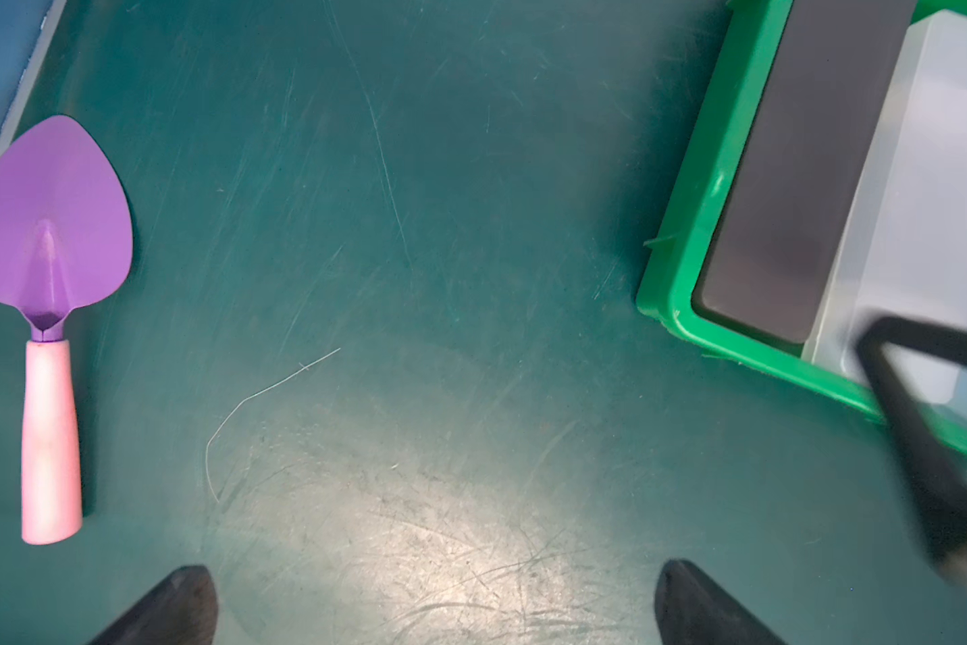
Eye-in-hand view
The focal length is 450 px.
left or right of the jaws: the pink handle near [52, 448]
left
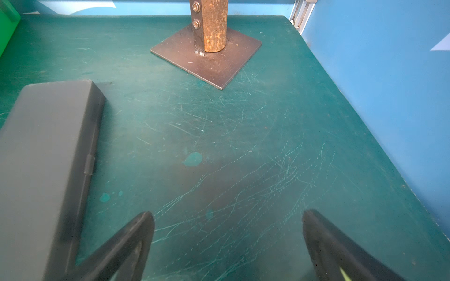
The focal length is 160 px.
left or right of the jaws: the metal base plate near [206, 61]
left
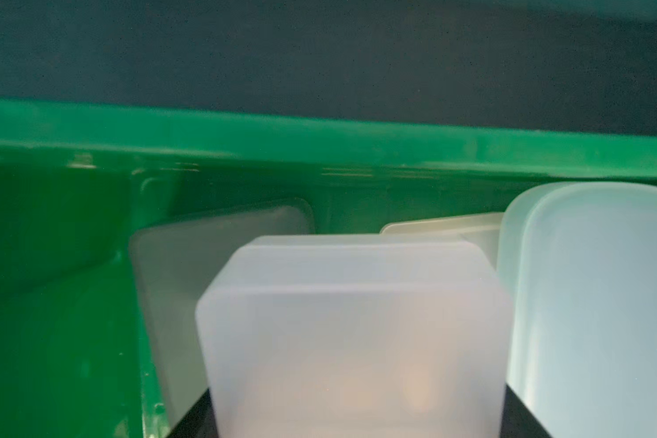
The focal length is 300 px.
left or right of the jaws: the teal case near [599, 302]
right
